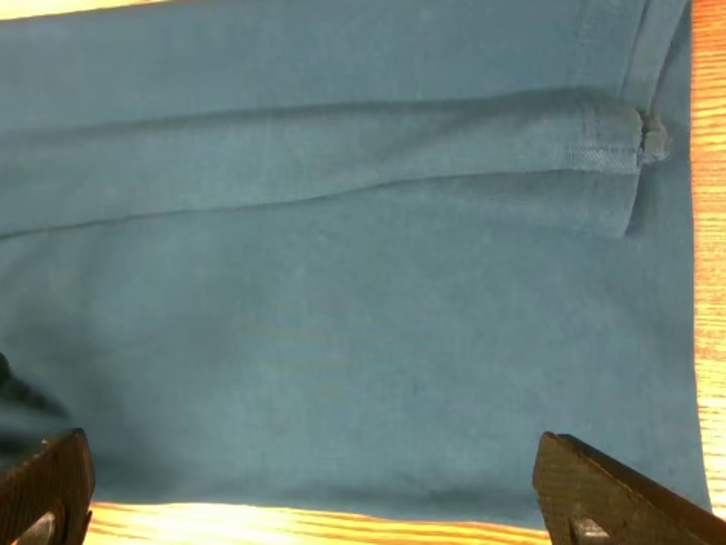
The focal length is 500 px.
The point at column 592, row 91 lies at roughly 24.1cm from the camera.
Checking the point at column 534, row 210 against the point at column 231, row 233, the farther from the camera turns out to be the point at column 231, row 233.
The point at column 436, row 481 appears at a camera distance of 29.6cm.
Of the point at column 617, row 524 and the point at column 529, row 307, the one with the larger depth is the point at column 529, row 307.
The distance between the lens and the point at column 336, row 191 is 27.6cm.
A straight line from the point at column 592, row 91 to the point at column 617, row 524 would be 21.7cm long.
